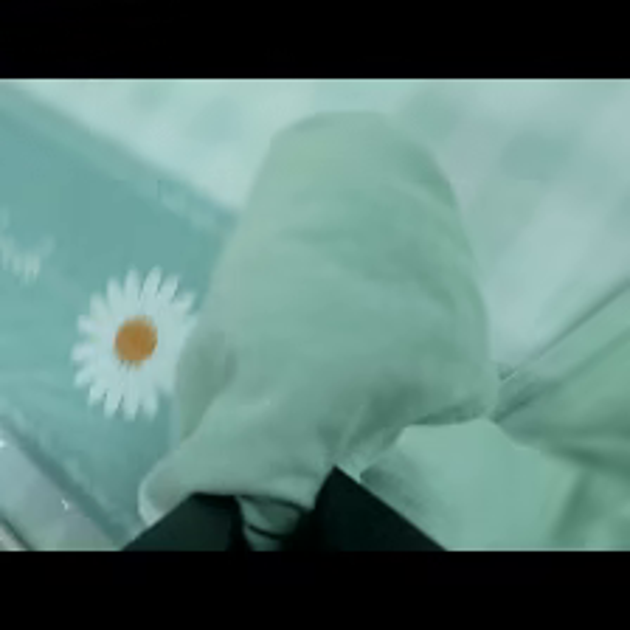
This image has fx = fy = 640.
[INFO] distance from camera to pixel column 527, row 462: 373 mm.
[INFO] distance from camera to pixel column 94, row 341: 528 mm.
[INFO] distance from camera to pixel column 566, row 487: 370 mm.
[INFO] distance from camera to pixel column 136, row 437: 489 mm.
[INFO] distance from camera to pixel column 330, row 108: 491 mm.
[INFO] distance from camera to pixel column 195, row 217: 519 mm.
